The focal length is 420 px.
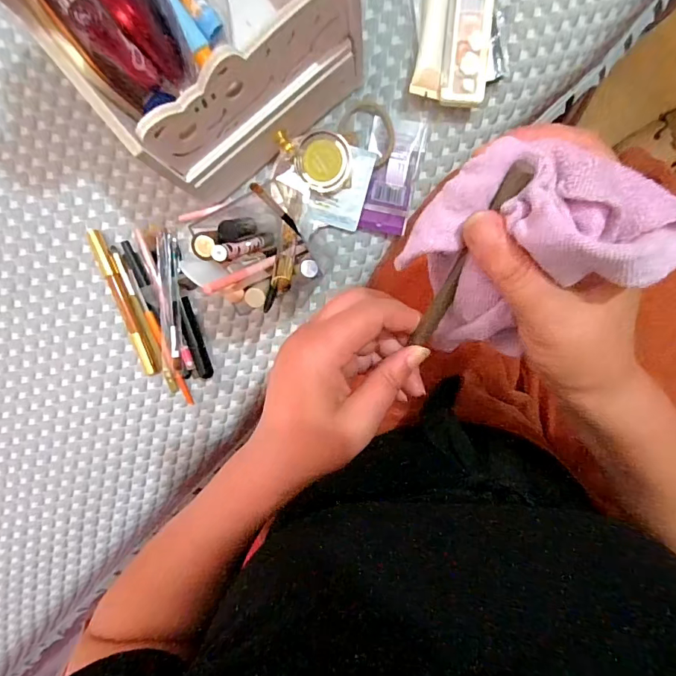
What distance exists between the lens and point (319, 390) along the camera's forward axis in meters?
0.227

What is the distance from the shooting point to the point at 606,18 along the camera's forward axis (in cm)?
38.8

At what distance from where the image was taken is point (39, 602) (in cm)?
48.3

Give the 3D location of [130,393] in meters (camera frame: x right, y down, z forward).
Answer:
(-0.208, 0.060, 0.439)

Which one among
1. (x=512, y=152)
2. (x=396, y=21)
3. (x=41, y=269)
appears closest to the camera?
(x=512, y=152)

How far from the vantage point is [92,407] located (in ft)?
1.444

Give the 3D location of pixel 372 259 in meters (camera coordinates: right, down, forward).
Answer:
(0.035, -0.073, 0.420)

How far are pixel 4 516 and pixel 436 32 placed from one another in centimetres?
62.9

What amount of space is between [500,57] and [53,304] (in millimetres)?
467

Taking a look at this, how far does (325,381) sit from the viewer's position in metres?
0.228

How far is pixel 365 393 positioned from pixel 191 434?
27.5 centimetres

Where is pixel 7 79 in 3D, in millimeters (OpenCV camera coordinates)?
(-293, -227, 422)

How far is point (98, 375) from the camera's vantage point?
17.16 inches

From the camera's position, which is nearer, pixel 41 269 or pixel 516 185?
pixel 516 185

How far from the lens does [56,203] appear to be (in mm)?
428

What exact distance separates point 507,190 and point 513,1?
307 millimetres

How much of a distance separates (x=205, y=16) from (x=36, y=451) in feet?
1.399

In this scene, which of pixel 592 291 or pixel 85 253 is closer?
pixel 592 291

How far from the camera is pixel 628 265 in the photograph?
0.163 meters

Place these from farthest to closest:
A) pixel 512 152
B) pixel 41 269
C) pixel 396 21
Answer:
pixel 41 269
pixel 396 21
pixel 512 152

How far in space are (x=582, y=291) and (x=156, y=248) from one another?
0.363m

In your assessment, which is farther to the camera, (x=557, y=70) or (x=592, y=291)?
(x=557, y=70)

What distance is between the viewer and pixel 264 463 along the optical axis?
242 mm
